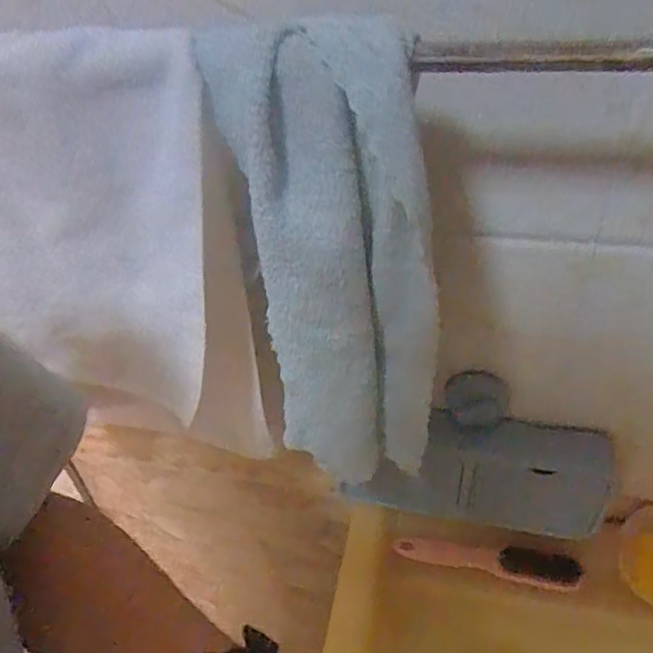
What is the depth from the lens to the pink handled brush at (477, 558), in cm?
64.2
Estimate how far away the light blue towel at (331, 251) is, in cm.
43.0
